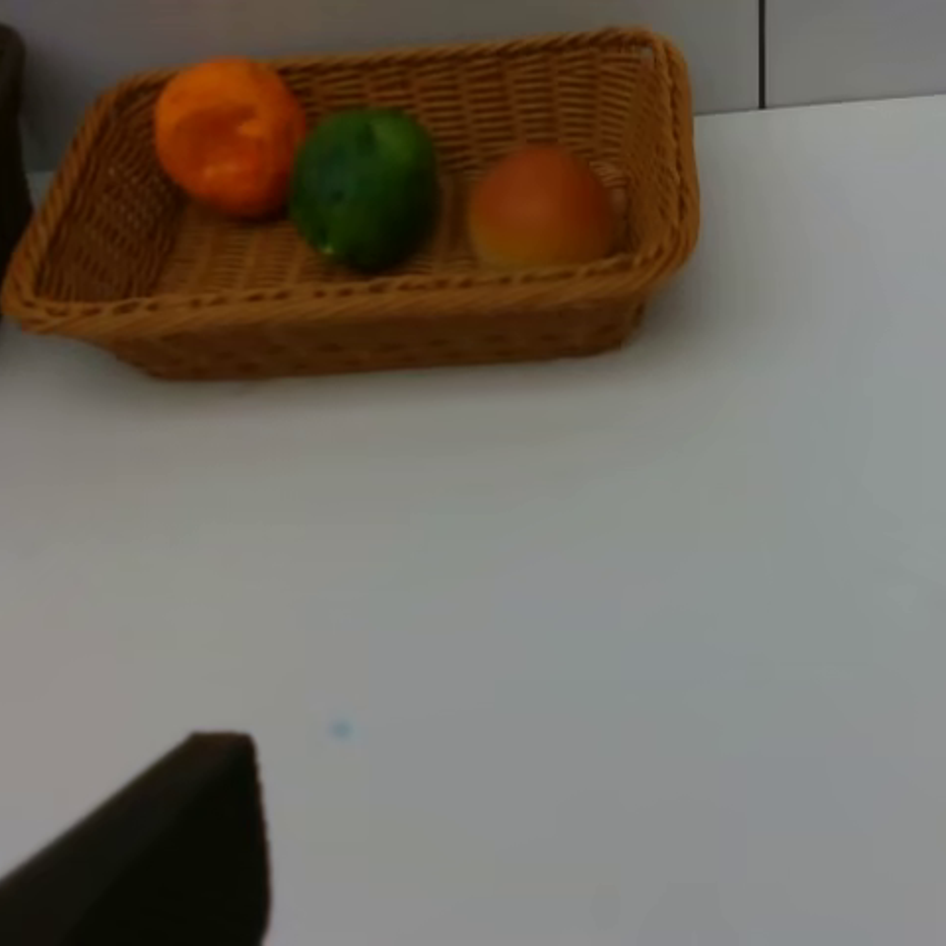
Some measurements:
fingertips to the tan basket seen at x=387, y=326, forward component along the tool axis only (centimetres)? Something like 38.5 centimetres.
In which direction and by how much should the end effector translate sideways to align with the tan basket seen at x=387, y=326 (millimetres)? About 100 millimetres left.
